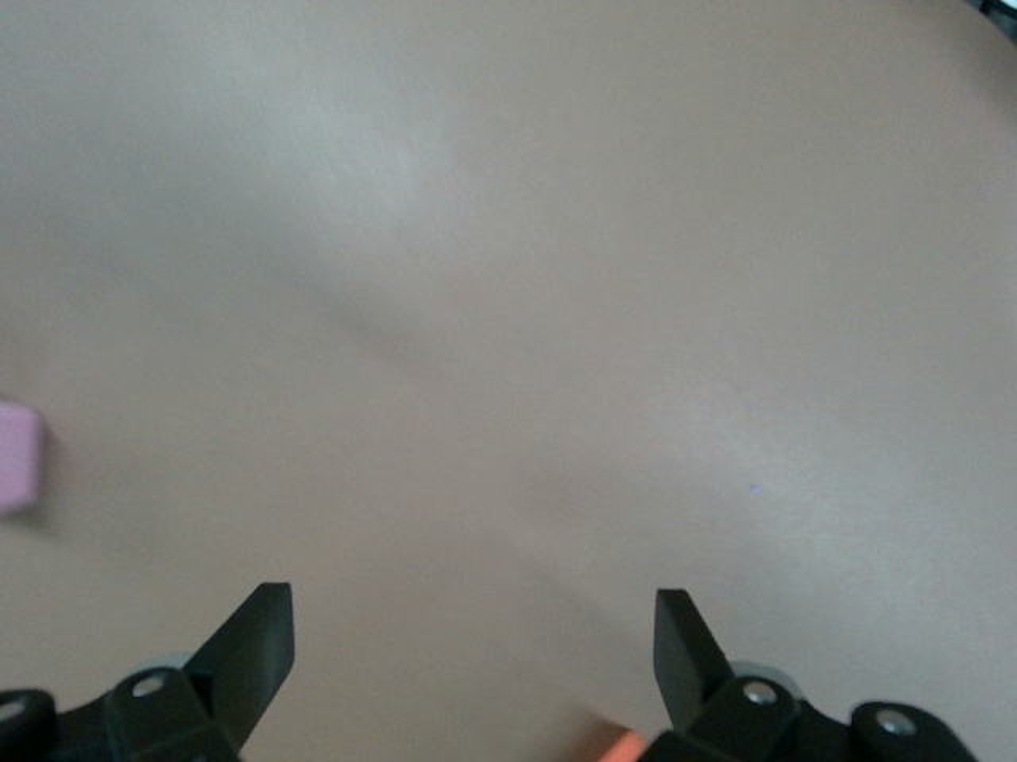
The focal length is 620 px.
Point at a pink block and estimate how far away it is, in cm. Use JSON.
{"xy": [15, 457], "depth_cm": 38.5}
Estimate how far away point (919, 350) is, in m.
0.378
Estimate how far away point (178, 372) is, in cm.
39.0
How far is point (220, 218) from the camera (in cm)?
38.1
